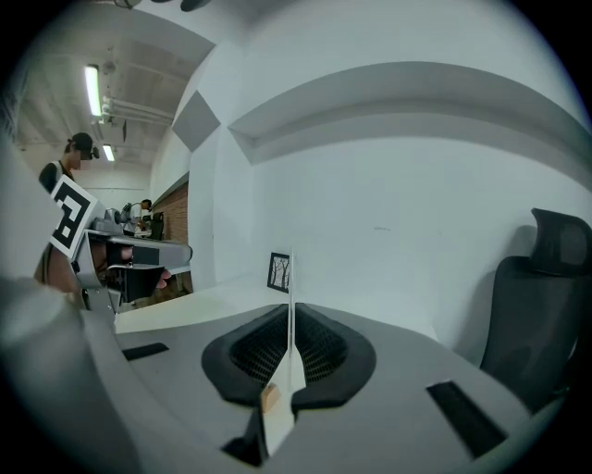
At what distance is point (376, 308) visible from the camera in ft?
1.283

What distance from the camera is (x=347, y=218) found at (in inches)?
17.22

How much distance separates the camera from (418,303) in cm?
32.0

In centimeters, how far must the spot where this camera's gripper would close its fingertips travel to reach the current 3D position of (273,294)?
46.3

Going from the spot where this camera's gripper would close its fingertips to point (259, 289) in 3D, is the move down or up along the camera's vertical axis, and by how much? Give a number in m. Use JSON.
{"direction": "down", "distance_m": 0.176}

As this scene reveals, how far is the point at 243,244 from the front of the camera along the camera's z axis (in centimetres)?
67.0

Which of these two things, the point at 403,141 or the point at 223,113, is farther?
the point at 223,113

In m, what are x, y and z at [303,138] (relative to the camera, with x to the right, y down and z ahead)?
(0.036, -0.386, 0.498)

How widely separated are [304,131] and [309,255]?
1.631 feet

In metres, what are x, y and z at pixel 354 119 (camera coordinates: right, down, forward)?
(0.210, -0.402, 0.388)

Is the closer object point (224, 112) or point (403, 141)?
point (403, 141)

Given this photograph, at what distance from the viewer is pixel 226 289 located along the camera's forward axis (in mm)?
524

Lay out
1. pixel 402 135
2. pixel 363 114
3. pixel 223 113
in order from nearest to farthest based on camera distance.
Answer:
1. pixel 402 135
2. pixel 363 114
3. pixel 223 113

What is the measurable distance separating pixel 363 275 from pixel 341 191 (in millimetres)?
285

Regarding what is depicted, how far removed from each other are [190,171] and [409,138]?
1.092 meters

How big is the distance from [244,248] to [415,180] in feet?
2.412

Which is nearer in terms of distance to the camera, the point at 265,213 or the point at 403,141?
the point at 403,141

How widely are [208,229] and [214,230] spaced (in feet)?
0.162

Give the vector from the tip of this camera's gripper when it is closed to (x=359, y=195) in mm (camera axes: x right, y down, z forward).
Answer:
(211, -175, 305)

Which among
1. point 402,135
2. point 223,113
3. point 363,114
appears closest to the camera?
point 402,135

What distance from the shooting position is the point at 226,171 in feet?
1.823

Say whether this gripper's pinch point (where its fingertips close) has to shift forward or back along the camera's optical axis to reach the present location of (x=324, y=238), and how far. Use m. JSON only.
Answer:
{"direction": "forward", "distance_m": 0.378}

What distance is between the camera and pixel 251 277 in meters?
0.661

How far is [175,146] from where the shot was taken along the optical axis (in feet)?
4.173

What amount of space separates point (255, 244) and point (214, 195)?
297 millimetres

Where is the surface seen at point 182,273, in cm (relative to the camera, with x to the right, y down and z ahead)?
(-149.8, 52.2, 154.4)

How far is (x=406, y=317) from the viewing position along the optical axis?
33.8 centimetres
